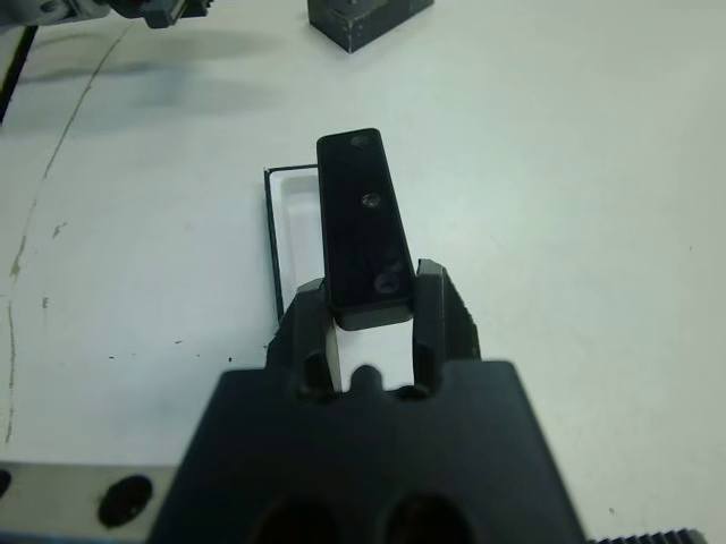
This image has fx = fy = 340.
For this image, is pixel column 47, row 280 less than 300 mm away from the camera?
Yes
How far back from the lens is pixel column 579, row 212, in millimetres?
251 mm
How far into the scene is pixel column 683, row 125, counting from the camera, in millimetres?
290 mm
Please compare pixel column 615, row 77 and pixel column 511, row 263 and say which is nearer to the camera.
Pixel column 511, row 263
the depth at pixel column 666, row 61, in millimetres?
318 mm
